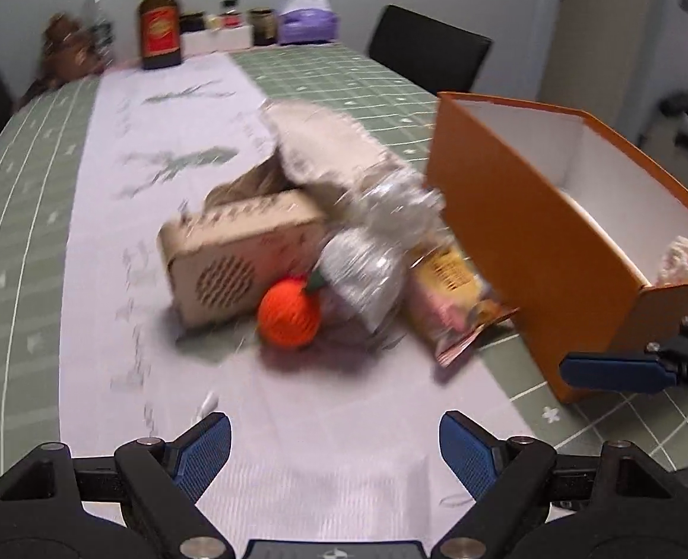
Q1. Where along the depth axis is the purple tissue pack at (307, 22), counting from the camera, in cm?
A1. roughly 97.2 cm

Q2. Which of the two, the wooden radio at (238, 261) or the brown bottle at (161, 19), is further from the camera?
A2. the brown bottle

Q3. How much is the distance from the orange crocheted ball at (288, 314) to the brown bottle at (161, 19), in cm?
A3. roughly 82.4 cm

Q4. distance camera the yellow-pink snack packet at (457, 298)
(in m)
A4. roughly 0.306 m

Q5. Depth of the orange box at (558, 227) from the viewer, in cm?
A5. roughly 27.5 cm

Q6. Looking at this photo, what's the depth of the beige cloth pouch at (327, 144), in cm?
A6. roughly 36.7 cm

